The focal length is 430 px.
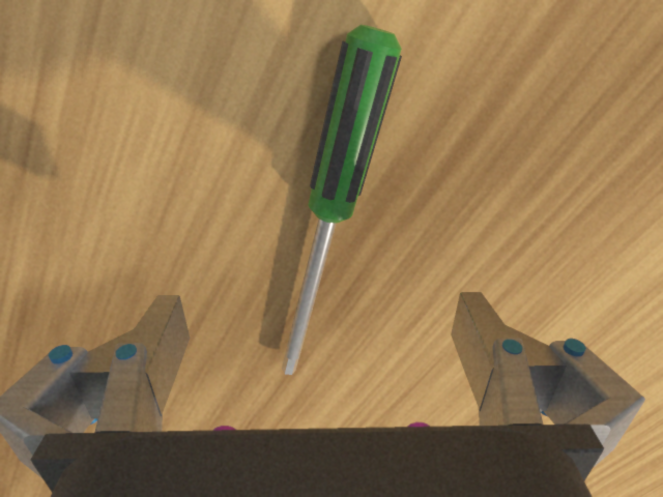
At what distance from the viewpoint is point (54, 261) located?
0.163 metres

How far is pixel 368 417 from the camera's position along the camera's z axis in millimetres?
223

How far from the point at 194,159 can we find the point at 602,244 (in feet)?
0.522

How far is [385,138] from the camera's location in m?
0.142

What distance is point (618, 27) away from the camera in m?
0.127

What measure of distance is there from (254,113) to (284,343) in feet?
0.335

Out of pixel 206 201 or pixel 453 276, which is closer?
pixel 206 201

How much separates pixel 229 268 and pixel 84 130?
2.67 inches

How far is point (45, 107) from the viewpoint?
5.21 inches

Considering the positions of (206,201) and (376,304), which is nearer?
(206,201)

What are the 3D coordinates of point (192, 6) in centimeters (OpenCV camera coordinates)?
(-3.9, -6.8, 12.0)

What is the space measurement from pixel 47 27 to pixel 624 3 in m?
0.166

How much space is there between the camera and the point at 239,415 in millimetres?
217

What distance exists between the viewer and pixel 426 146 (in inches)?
5.69

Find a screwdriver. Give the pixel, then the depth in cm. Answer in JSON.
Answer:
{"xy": [344, 154], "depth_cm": 12.8}

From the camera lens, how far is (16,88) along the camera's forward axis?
129 millimetres

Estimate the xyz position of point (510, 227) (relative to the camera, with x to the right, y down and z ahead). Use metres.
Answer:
(0.069, -0.008, 0.163)
